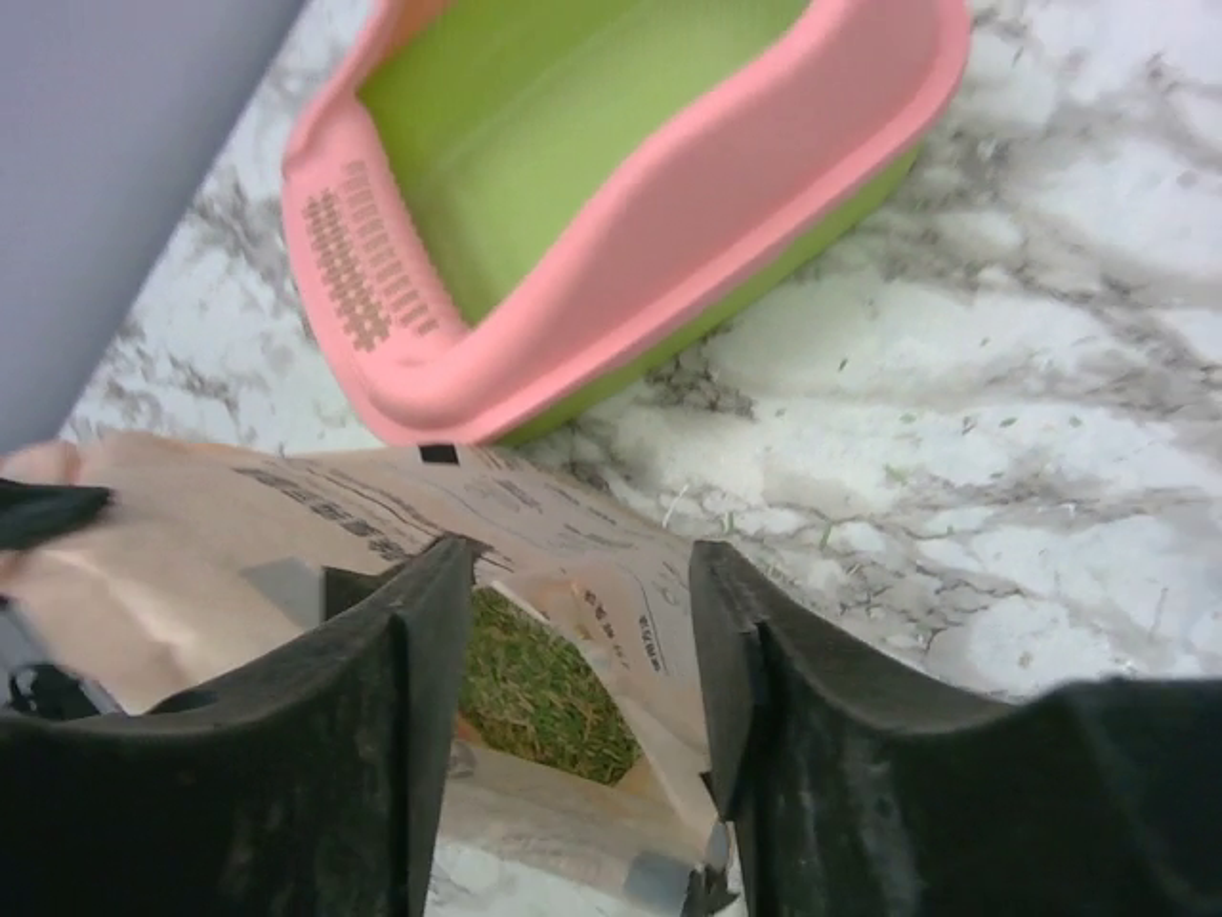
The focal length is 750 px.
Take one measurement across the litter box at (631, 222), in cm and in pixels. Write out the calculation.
Actual size ≈ 33.0 cm
Endpoints: (285, 222), (854, 222)
Size in pixels = 854 − 285 = 569 px
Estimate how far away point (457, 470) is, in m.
0.31
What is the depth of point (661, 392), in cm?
42.8
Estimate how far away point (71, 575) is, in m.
0.17
